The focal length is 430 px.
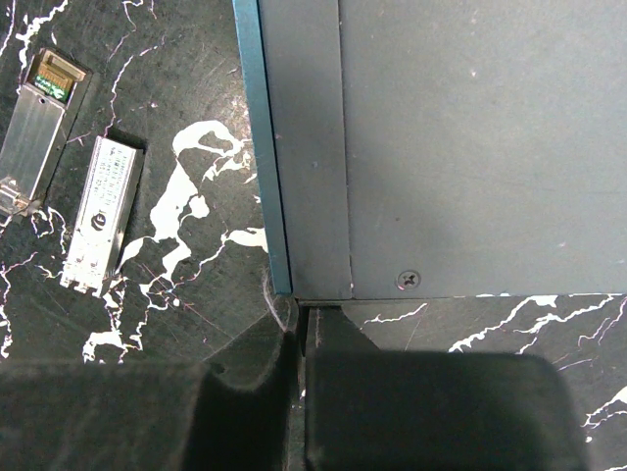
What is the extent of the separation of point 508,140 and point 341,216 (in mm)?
39

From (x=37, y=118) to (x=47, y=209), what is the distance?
0.122 feet

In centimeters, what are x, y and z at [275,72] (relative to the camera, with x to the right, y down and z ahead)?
(-0.7, -3.3, 8.5)

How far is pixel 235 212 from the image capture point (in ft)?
0.497

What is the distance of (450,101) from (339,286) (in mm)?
50

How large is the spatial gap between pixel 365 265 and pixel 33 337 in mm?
162

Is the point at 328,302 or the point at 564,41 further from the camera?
the point at 328,302

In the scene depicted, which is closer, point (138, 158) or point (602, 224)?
point (602, 224)

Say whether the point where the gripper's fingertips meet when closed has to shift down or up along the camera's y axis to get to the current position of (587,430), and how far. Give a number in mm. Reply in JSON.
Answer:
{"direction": "down", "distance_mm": 69}

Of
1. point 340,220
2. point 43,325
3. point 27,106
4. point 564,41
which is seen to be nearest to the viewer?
point 564,41

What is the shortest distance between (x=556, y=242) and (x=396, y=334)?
86 mm

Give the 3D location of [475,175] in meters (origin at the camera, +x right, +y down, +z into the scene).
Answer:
(0.035, -0.013, 0.090)

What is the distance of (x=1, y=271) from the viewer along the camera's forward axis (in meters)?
0.172

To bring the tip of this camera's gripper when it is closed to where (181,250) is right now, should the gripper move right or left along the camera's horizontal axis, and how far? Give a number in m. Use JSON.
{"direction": "left", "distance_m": 0.047}

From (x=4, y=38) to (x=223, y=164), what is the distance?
0.074m

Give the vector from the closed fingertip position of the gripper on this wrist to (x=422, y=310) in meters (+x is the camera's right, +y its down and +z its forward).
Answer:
(0.045, 0.010, 0.014)

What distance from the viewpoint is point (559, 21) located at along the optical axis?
0.076 metres

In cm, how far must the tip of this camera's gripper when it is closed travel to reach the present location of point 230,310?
4.0

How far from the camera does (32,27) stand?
13.0 cm

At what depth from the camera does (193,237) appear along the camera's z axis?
0.517ft

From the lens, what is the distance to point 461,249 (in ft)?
0.324

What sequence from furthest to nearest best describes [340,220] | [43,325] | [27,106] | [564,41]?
1. [43,325]
2. [27,106]
3. [340,220]
4. [564,41]

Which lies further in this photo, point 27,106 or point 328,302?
point 27,106

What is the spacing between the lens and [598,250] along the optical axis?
0.096 m

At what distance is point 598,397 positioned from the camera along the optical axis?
0.176 metres

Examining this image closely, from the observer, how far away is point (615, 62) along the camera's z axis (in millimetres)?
78

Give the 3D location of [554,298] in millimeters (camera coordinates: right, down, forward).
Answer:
(92, 24, 156)
